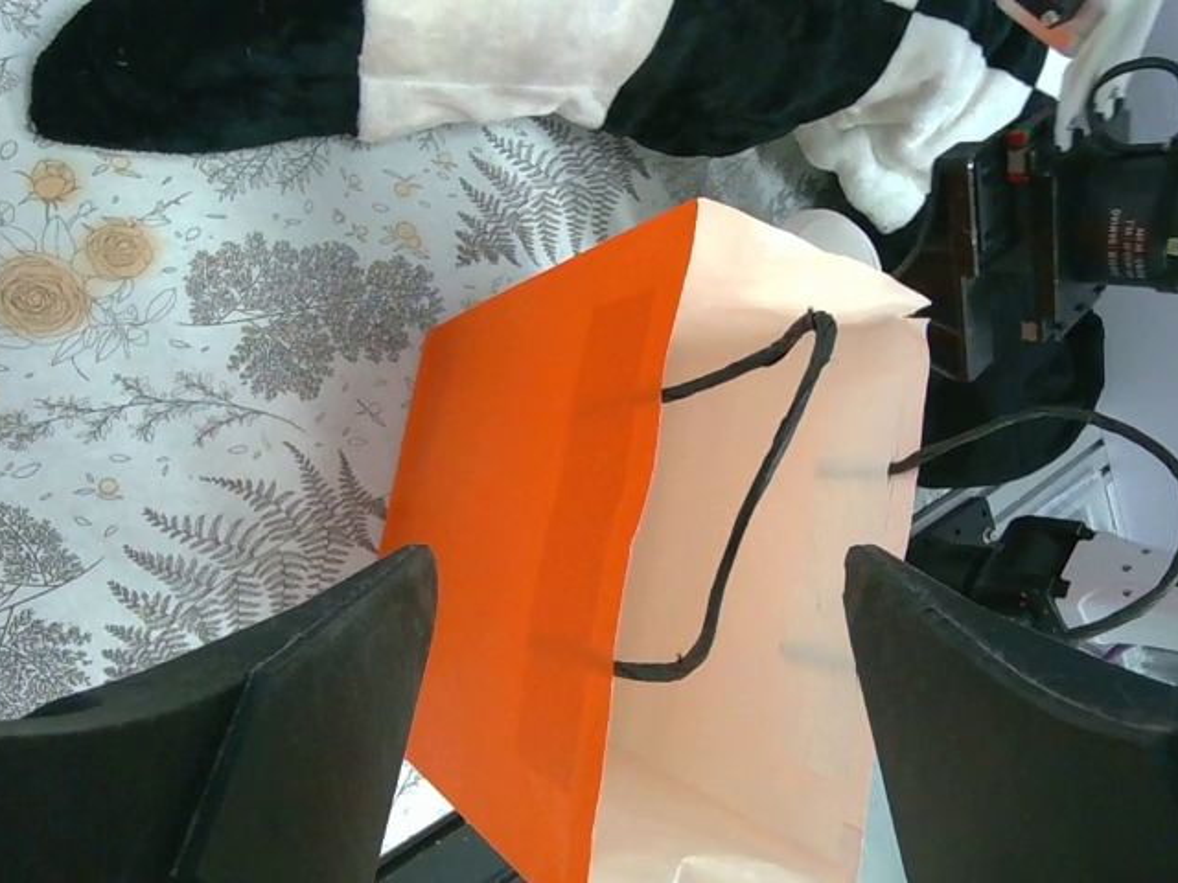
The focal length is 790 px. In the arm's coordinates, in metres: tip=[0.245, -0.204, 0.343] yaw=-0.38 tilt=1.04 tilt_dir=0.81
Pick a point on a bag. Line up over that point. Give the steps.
Bag: pixel (681, 771)
Where the gripper would land: (322, 513)
Error right in the picture ≈ 0.115 m
Error up in the picture ≈ -0.106 m
Picture right, in the arm's axes = (cos(yaw), sin(yaw)) = (cos(-0.38), sin(-0.38)) = (0.929, -0.371)
Picture up, in the arm's axes = (-sin(yaw), cos(yaw)) = (0.371, 0.929)
Move = error right * picture right + error up * picture up = 0.115 * (0.929, -0.371) + (-0.106) * (0.371, 0.929) = (0.068, -0.141) m
New position = tip + move = (0.245, -0.204) + (0.068, -0.141) = (0.313, -0.345) m
Length of the move = sqrt(0.068^2 + (-0.141)^2) = 0.157 m
Already lined up (within 0.02 m)? 0.157 >= 0.02, so no
